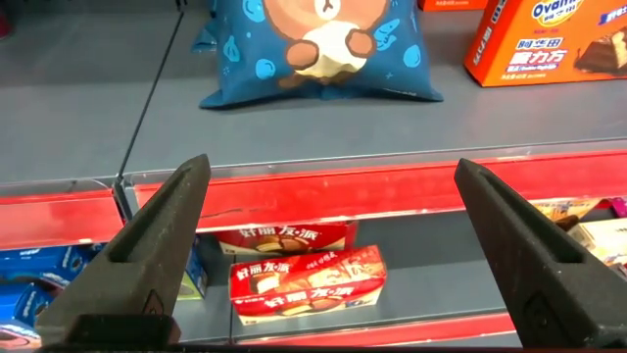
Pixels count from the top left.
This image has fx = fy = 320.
Hey, which is nearer the camera, the spot at pixel (249, 309) or the orange box near (549, 39)?
Answer: the orange box near (549, 39)
What depth would a depth sensor at the camera report for the spot at pixel (225, 285) in m?
Answer: roughly 0.581 meters
Estimate how far from the lens the bear-printed bag near (313, 49) is. [m]
Answer: roughly 0.221 meters
is the spot at pixel (414, 174) behind the spot at pixel (413, 110) depth-wise
Return a boolean.
Answer: false
